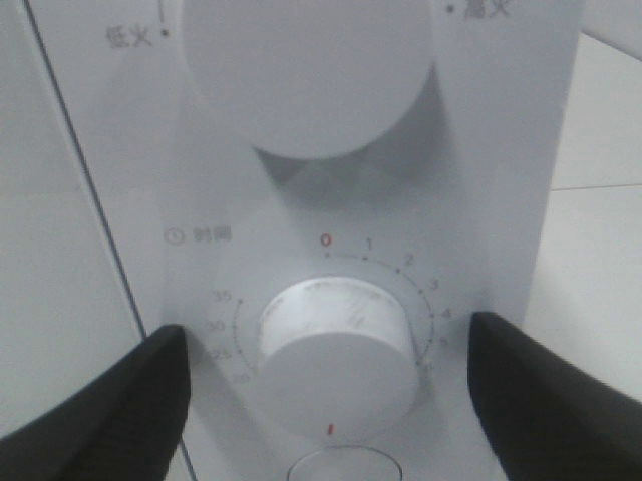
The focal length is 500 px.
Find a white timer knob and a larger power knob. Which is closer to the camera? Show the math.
White timer knob: pixel (336, 362), depth ≈ 10.6 cm
Larger power knob: pixel (306, 70), depth ≈ 7.4 cm
Depths: 7.4 < 10.6
Closer to the camera: larger power knob
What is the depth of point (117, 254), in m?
0.107
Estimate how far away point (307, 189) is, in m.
0.102
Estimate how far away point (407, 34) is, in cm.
7.3
